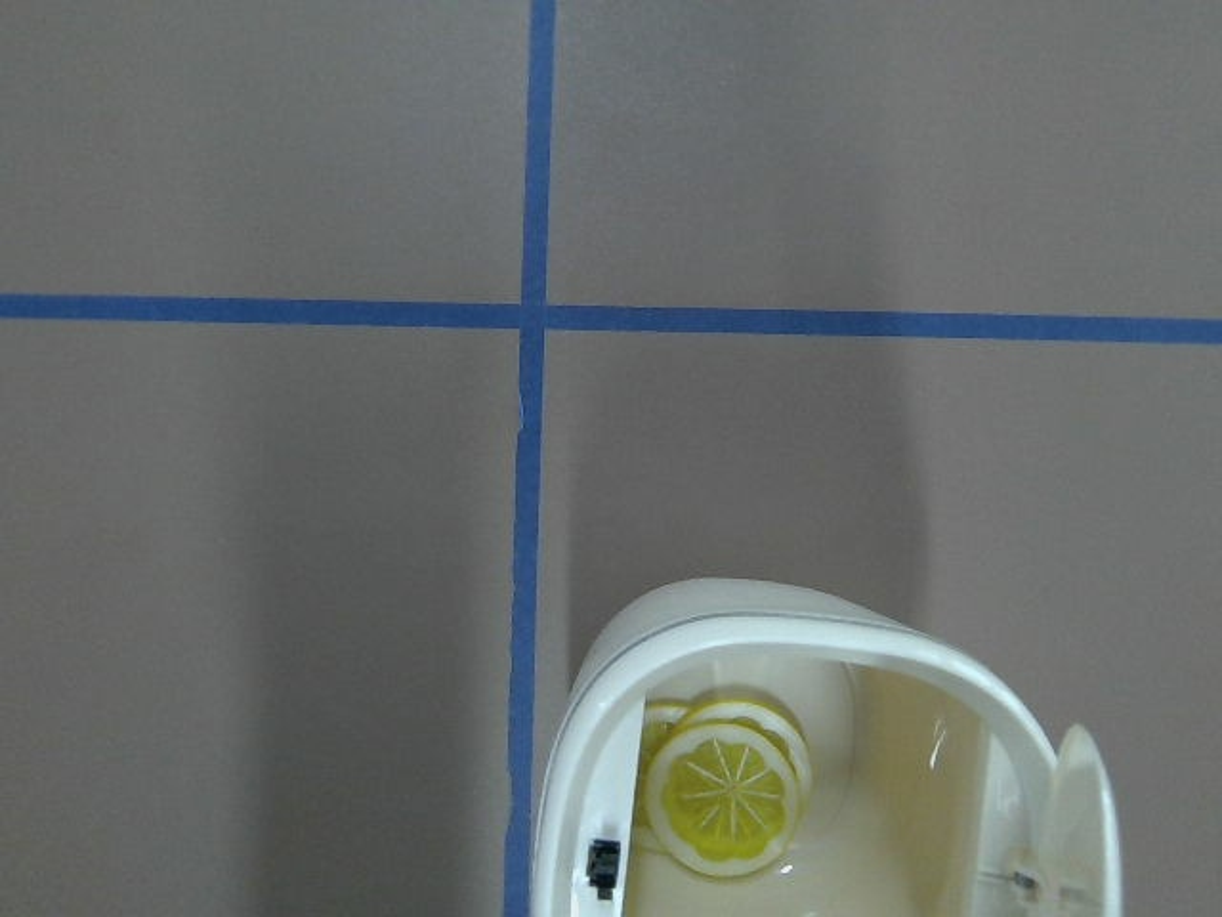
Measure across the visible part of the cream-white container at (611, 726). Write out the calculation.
Real span ≈ 13.6 cm
Edges: (552, 747), (1096, 747)
Apparent span = 1096 − 552 = 544 px
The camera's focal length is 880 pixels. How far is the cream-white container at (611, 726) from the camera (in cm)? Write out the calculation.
Depth = focal length × real span ÷ apparent span = 880 × 13.6 ÷ 544 = 22.0 cm
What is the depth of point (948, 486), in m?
0.356
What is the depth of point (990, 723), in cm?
22.6
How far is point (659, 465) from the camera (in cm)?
35.6
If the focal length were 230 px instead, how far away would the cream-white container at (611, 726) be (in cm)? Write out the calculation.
Depth = focal length × real span ÷ apparent span = 230 × 13.6 ÷ 544 = 5.8 cm
